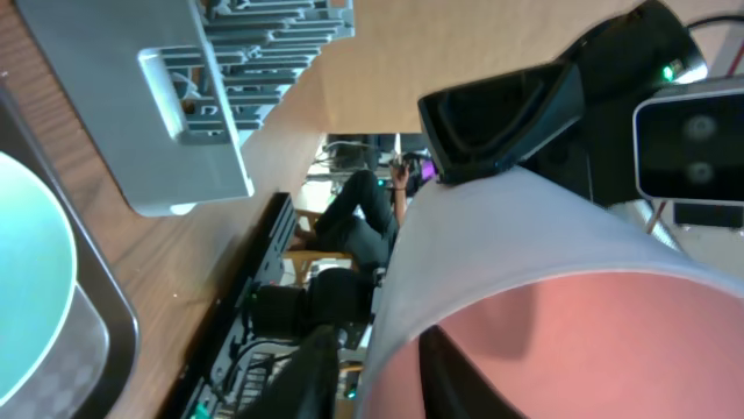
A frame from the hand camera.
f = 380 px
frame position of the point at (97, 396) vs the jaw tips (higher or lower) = lower
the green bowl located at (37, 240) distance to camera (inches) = 7.3
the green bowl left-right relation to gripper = left
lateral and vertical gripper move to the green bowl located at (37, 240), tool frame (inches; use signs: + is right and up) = -6.5, -0.9
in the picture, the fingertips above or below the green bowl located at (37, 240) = below
